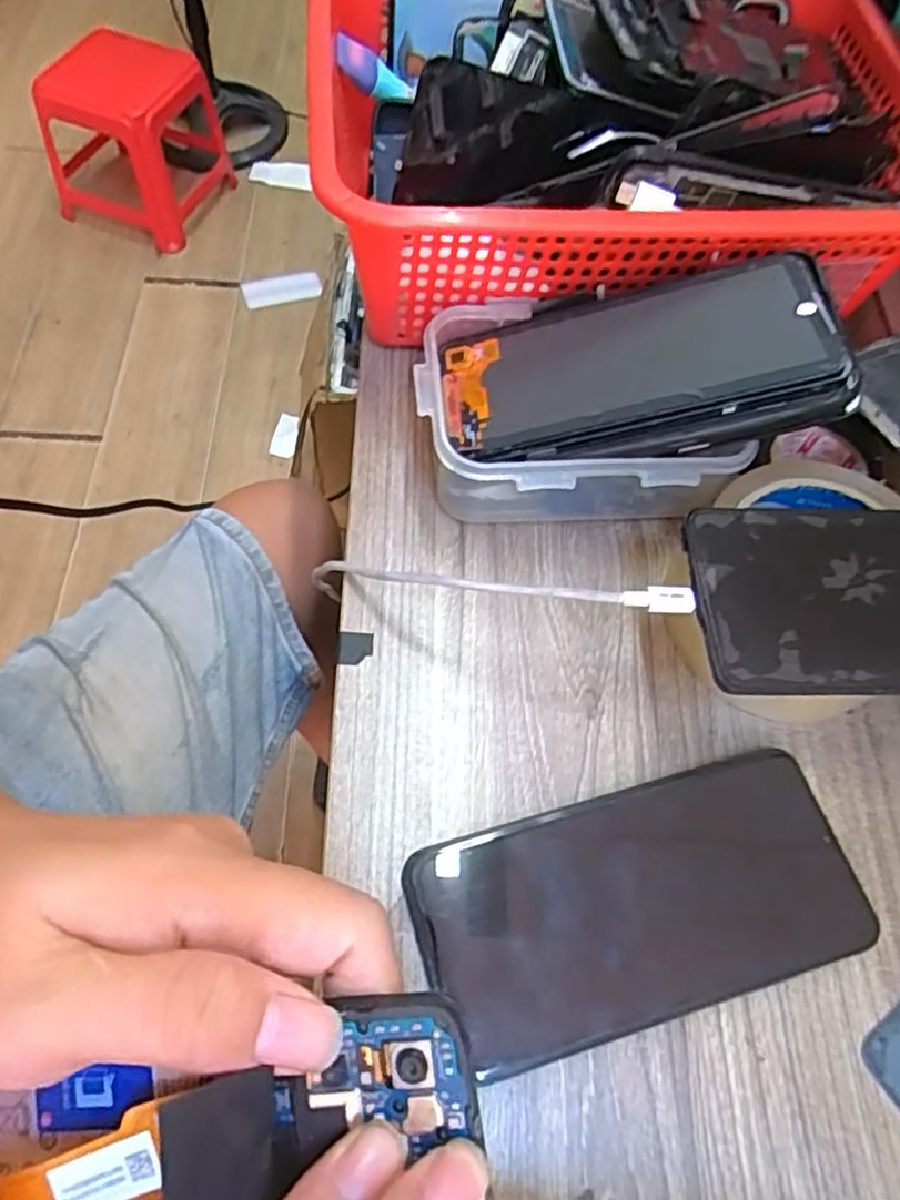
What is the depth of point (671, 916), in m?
0.26
